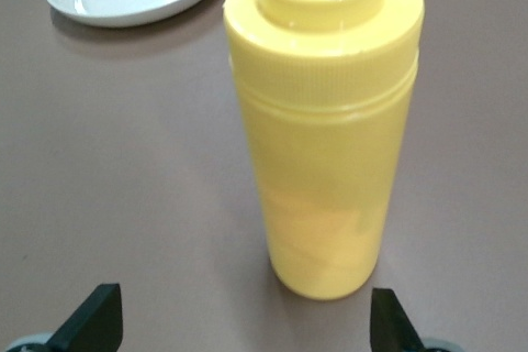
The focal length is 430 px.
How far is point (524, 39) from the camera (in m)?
0.360
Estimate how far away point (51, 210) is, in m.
0.285
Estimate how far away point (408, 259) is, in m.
0.242
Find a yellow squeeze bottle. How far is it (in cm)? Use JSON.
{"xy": [323, 22], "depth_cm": 11.0}
